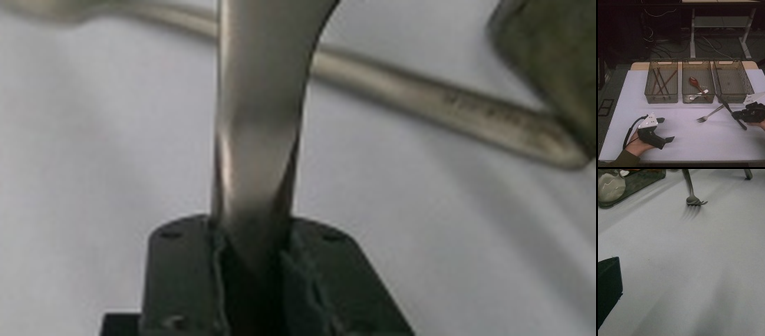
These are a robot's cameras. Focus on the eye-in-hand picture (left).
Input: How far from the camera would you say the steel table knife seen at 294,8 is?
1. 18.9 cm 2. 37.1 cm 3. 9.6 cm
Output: 3
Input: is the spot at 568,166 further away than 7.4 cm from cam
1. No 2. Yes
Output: 2
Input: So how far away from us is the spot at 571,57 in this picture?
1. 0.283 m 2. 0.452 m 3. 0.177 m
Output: 3
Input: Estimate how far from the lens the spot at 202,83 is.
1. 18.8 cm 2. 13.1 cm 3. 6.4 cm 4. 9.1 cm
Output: 1
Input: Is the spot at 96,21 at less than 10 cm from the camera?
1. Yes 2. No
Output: 2
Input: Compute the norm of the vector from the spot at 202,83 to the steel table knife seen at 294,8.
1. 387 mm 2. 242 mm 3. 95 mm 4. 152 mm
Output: 3
